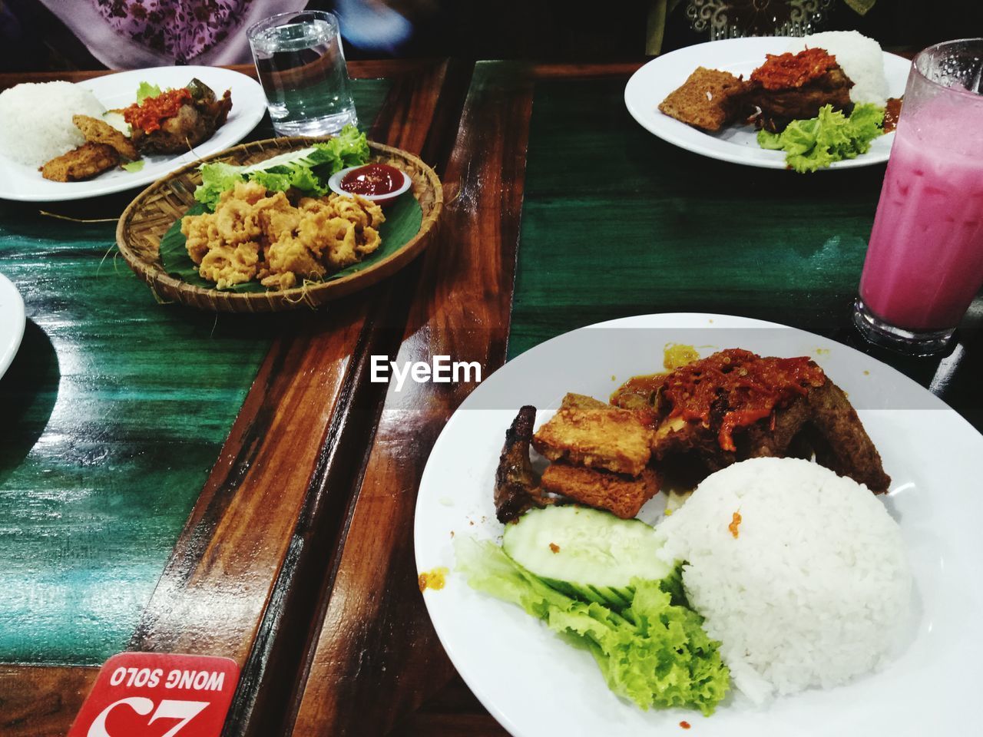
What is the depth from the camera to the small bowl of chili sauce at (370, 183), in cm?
59.1
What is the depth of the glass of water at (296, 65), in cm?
69.3
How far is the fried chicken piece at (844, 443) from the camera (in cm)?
35.7
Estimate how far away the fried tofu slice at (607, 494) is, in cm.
35.9
